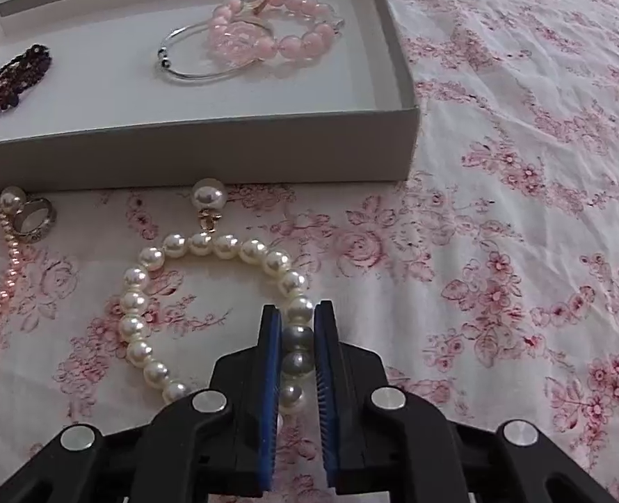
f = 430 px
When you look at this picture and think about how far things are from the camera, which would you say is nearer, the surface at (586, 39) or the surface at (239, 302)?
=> The surface at (239, 302).
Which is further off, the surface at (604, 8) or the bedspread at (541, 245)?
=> The surface at (604, 8).
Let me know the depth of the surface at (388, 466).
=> 6.7 cm.
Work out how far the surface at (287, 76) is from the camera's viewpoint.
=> 20.3 cm.
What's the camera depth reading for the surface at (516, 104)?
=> 18.9 cm.
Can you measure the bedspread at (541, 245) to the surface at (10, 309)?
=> 20.3 cm.
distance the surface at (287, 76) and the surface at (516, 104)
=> 11.8 cm.
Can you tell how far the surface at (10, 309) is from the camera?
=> 13.6 cm.
